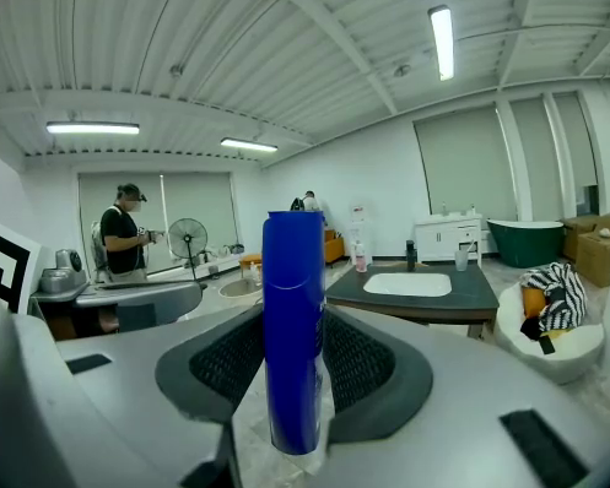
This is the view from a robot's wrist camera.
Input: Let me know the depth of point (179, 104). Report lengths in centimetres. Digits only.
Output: 161.6
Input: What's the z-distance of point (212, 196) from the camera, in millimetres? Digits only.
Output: 4117
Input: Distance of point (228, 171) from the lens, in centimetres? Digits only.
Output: 421.3
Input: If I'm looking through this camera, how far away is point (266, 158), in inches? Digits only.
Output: 182.0
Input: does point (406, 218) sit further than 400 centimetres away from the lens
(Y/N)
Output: N
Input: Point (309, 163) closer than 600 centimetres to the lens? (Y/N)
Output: Y
